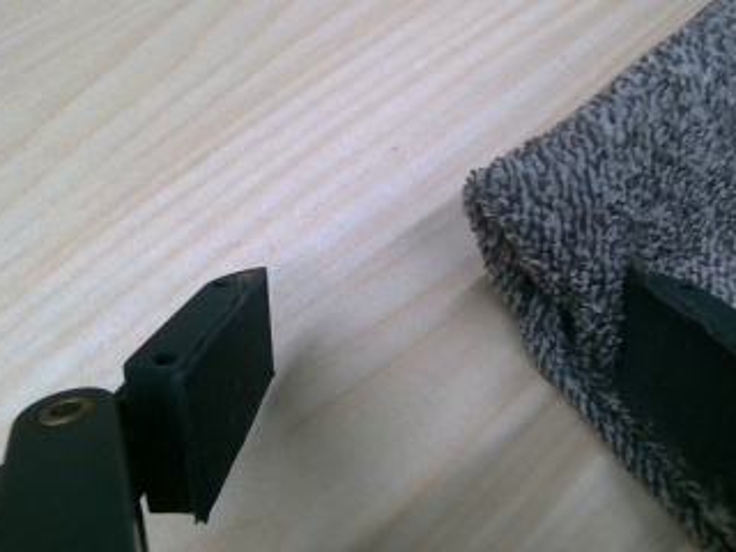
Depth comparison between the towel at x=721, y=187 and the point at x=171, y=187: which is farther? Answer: The point at x=171, y=187.
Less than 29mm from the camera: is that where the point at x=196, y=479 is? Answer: No.
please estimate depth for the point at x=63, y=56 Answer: 14.8cm.
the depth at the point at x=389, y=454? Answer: 10.6cm.
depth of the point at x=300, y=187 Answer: 12.9cm.
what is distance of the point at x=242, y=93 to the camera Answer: 14.0cm.
